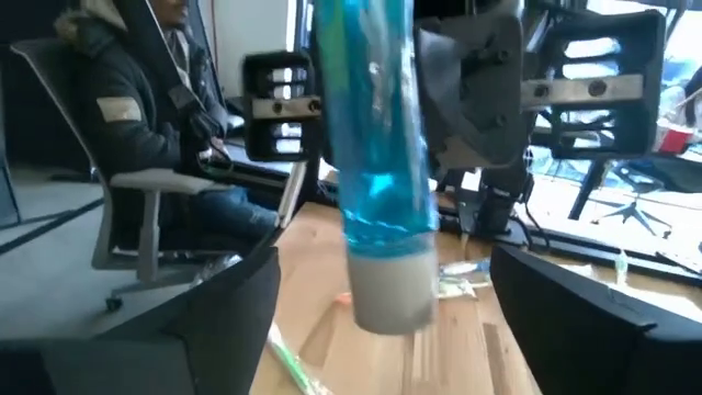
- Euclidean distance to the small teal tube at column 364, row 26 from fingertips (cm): 6
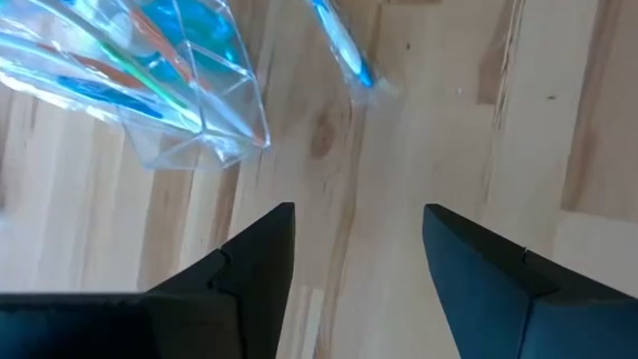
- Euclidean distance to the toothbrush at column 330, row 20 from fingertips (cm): 20
